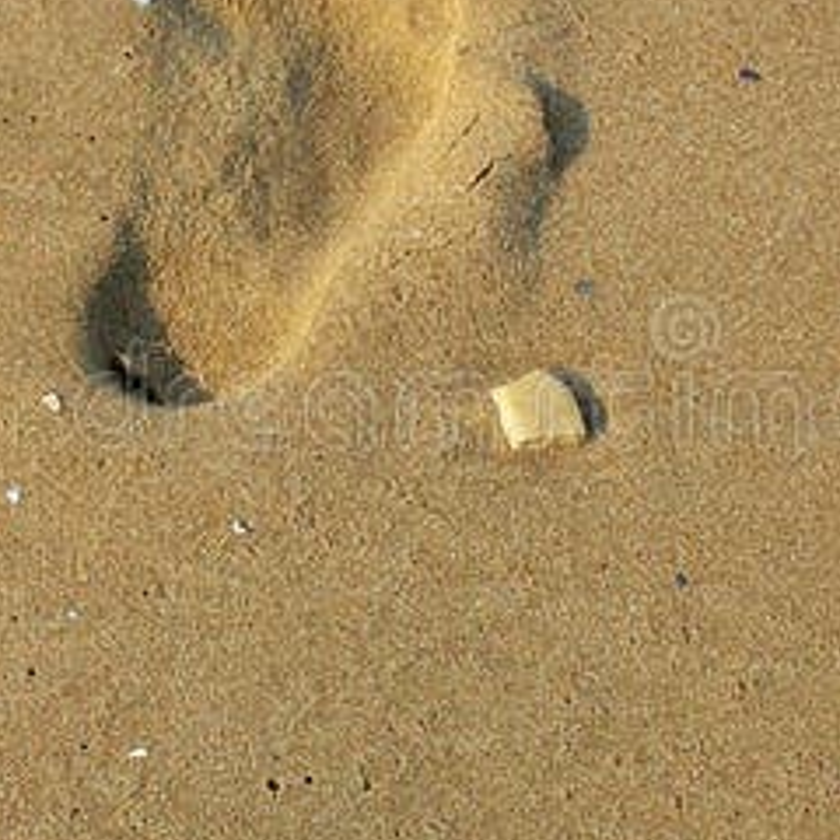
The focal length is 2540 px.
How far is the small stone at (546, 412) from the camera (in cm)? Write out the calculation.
Opposite edges: (491, 411), (587, 411)
Actual size ~ 9.9 cm
Size in the image = 587 - 491 = 96 px
Depth = focal length * actual size / size in the image = 2540 * 9.9 / 96 = 261.9 cm
